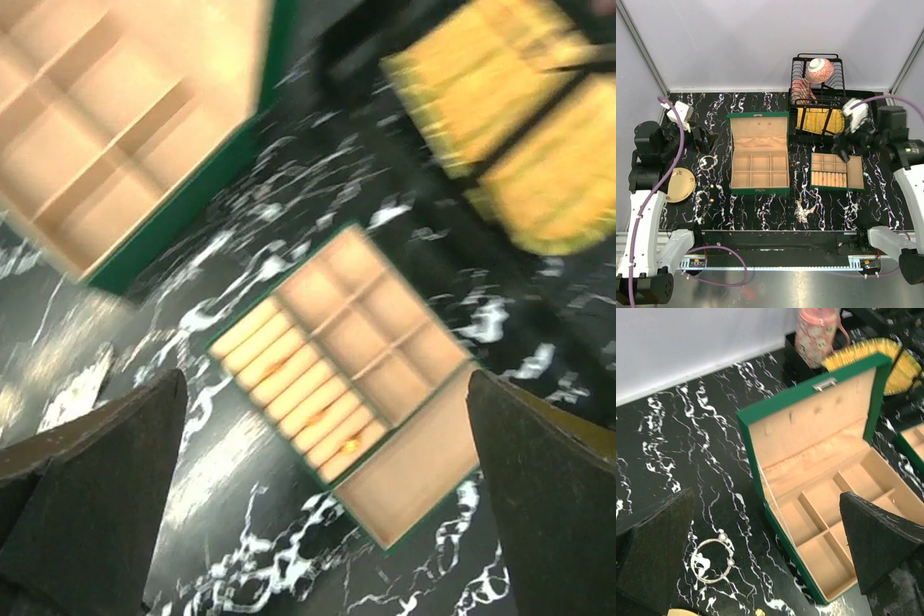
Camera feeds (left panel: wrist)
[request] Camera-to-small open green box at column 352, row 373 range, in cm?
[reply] The small open green box at column 352, row 373 has a depth from the camera of 40.3 cm.
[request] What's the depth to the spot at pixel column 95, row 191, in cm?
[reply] The range from the camera to the spot at pixel column 95, row 191 is 42.0 cm.
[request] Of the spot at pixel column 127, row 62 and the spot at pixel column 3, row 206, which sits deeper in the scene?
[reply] Of the spot at pixel column 127, row 62 and the spot at pixel column 3, row 206, the camera is farther from the spot at pixel column 127, row 62.
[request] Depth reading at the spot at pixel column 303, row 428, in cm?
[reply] The depth of the spot at pixel column 303, row 428 is 38.9 cm.
